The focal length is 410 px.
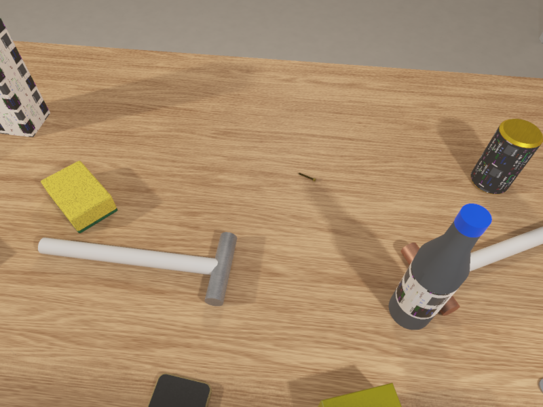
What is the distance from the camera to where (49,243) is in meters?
0.617

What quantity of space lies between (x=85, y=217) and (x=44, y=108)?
1.017ft

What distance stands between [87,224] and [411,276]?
0.492 metres

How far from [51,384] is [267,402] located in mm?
273

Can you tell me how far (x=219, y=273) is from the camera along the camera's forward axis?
590 millimetres

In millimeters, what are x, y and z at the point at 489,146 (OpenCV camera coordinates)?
(360, -95, 679)

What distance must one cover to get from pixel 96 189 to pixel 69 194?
42mm

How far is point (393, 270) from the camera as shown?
62.7 cm

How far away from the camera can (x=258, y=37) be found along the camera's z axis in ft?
8.148

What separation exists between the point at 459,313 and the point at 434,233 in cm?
13.5

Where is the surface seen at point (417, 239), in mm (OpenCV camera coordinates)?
(236, 57, 663)

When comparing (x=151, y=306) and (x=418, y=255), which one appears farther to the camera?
(x=151, y=306)

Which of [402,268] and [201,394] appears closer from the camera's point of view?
[201,394]

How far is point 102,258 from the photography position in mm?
611

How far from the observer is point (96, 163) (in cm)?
75.1

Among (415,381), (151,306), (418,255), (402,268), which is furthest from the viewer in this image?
(402,268)

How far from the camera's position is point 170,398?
505 mm

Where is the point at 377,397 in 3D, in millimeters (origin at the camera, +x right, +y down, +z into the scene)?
(119, 218, 462)

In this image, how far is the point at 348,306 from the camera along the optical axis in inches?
23.28

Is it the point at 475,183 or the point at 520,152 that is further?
the point at 475,183

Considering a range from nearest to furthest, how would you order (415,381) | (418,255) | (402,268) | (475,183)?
(418,255) → (415,381) → (402,268) → (475,183)

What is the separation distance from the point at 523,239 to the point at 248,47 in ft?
6.870

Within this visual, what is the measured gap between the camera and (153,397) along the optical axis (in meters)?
0.505
